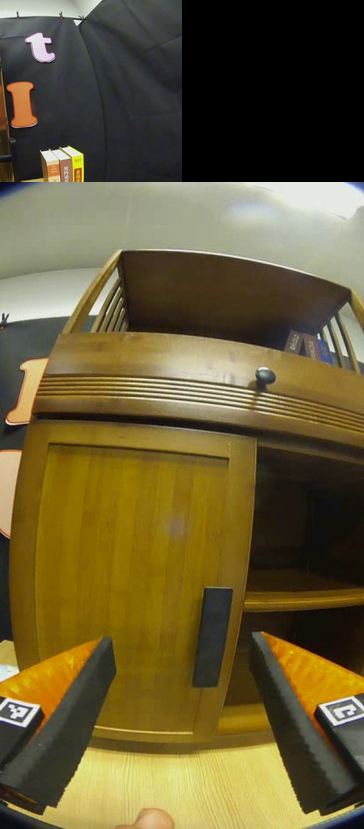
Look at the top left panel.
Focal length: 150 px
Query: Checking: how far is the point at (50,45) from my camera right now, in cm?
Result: 109.6
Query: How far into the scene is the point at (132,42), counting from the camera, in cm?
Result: 91.4
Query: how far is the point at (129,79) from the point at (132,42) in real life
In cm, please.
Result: 26.7
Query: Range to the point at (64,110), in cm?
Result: 98.6
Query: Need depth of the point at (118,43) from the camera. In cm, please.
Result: 101.5
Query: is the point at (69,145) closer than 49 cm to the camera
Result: no
